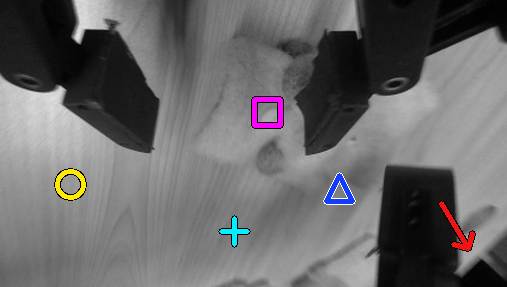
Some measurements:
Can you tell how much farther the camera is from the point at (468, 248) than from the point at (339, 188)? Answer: 138 mm
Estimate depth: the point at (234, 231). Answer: 211 mm
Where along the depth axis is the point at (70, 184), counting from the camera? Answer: 153 mm
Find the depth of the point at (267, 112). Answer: 135 mm
